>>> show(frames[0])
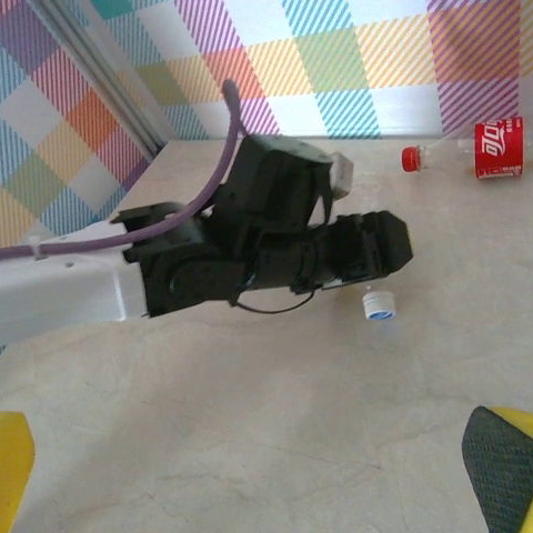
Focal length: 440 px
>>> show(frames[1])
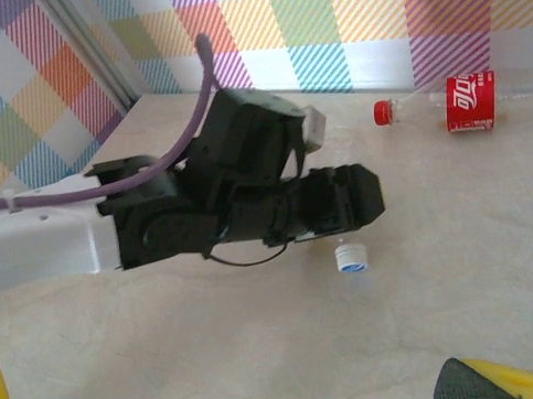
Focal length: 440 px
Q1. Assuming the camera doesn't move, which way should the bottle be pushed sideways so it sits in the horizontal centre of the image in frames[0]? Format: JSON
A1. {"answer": "left"}

